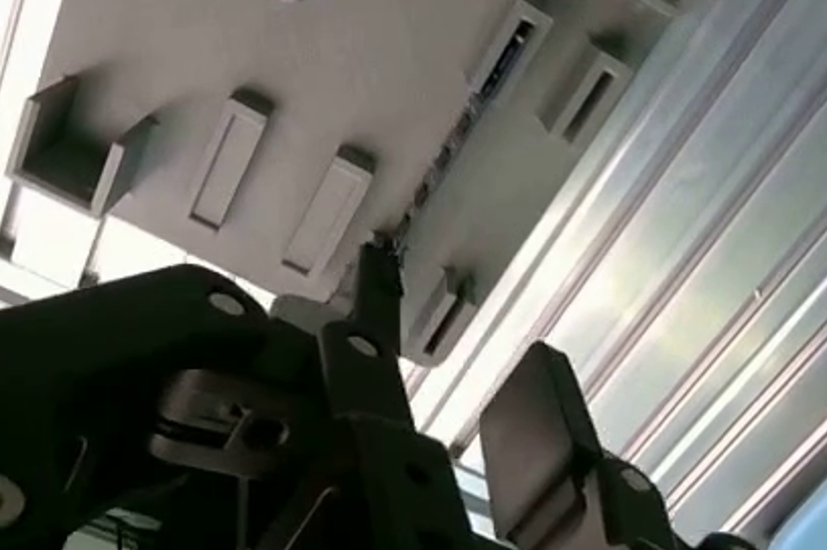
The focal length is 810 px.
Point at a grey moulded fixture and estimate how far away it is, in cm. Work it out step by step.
Position in the image: (88, 173)
Opposite edges: (23, 117), (139, 171)
Span in the image = √((139 − 23)² + (171 − 117)²) = 128 px
True span ≈ 4.7 cm
Distance from the camera = focal length × true span ÷ span in the image = 810 × 4.7 ÷ 128 = 29.7 cm
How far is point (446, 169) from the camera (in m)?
0.335
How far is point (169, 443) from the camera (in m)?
0.104
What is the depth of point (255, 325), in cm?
11.1
